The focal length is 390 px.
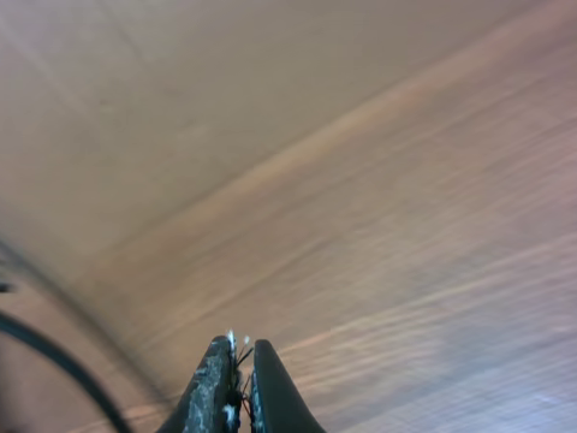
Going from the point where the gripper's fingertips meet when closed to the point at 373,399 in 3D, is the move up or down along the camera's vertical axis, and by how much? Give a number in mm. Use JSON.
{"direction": "down", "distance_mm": 111}

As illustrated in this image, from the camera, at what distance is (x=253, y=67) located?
1.931 feet

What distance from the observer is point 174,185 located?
0.69 metres

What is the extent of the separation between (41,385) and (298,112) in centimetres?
58.9

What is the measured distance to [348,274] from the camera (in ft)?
1.36

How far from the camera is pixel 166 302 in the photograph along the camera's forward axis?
546 mm

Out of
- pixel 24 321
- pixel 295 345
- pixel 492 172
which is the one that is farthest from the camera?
pixel 24 321

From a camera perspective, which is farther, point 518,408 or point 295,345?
point 295,345

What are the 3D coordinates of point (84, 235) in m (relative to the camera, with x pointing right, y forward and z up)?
(-0.404, 0.736, -0.037)

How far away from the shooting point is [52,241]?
2.419 ft

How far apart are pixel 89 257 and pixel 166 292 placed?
1.037 ft

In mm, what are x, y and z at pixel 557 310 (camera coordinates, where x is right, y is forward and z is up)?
(192, 299, -68)

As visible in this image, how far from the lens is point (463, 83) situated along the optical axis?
54.0 cm

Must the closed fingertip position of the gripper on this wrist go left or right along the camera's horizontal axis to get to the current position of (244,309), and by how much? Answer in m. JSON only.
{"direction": "left", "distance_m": 0.043}

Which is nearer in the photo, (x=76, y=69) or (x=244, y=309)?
(x=244, y=309)

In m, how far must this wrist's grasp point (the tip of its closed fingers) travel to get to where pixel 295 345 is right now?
0.31

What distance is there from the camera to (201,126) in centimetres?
63.5

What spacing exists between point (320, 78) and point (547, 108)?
0.30 meters

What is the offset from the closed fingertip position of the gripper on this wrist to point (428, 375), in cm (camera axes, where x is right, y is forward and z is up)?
(11.6, 21.5, -8.8)

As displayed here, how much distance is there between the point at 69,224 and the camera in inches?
28.29

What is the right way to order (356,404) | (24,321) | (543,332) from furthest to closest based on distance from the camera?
1. (24,321)
2. (356,404)
3. (543,332)

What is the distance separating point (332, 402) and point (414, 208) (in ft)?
0.71

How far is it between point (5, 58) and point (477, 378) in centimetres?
69.7

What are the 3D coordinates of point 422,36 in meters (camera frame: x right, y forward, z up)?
(0.196, 0.592, 0.265)

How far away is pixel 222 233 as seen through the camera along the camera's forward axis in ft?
1.94

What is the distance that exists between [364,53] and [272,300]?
39.6cm

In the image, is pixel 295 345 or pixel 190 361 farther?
pixel 190 361
